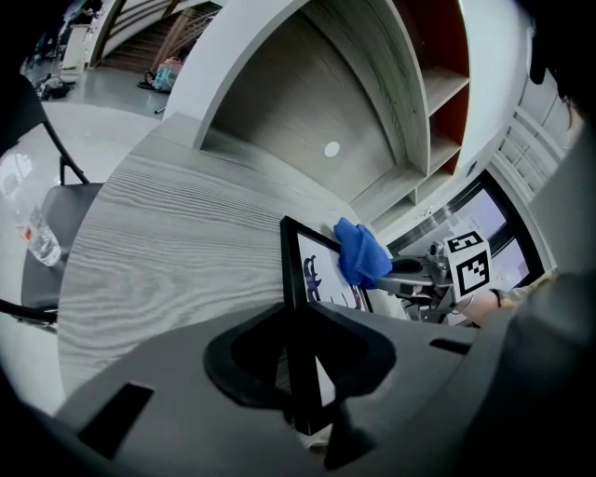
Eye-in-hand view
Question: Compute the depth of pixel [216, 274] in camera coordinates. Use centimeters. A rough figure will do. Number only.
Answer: 9

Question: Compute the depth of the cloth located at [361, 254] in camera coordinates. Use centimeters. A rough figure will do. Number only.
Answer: 19

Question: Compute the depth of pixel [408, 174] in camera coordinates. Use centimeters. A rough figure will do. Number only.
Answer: 46

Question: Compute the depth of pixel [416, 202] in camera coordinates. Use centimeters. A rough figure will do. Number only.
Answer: 59

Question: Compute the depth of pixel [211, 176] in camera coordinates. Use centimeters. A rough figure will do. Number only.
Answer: 14

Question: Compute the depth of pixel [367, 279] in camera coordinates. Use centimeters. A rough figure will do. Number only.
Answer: 19

